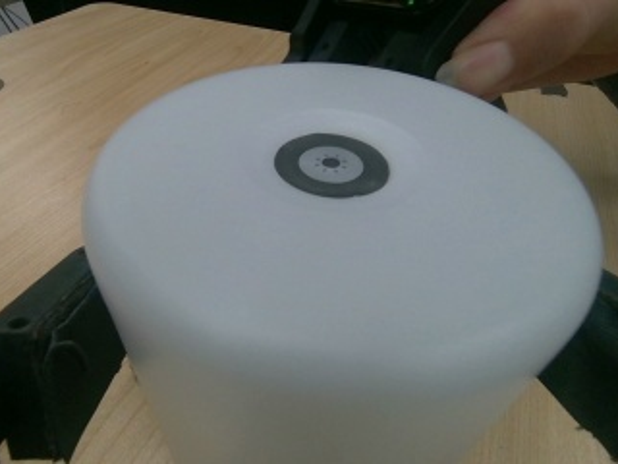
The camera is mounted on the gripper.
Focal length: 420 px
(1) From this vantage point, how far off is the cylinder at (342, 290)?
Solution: About 2 inches.
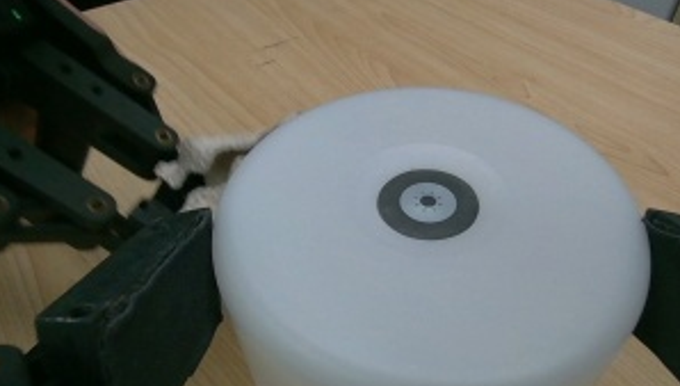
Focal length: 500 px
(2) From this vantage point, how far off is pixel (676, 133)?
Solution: About 11 inches.
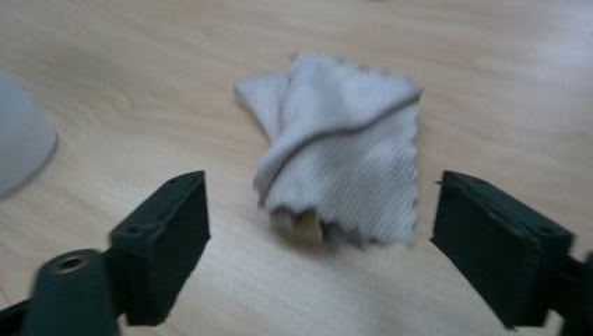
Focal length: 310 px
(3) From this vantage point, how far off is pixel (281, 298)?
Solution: About 5 inches.
